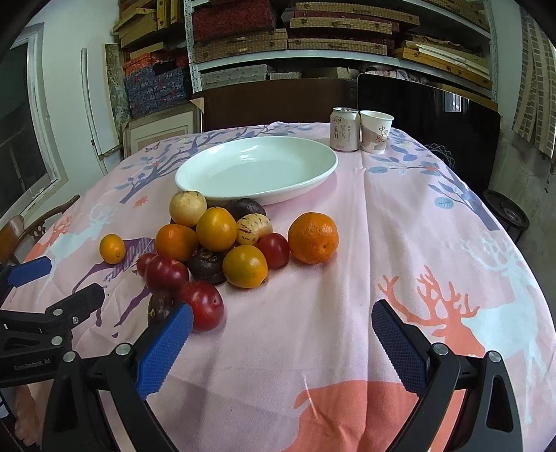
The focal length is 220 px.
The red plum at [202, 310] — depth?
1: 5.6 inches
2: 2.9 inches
1: 5.6 inches
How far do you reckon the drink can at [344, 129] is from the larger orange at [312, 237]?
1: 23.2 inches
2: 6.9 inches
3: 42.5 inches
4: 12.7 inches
4: 12.7 inches
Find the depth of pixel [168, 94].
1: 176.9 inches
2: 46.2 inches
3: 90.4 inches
2: 46.2 inches
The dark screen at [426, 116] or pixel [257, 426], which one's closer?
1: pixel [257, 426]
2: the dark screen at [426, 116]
1: pixel [257, 426]
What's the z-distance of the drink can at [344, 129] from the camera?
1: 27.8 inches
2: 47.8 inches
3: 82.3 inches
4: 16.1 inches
4: 16.1 inches
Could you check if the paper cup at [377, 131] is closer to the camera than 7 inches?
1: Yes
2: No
2: No
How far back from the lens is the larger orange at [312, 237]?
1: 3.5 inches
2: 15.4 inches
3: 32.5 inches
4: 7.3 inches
4: 7.3 inches
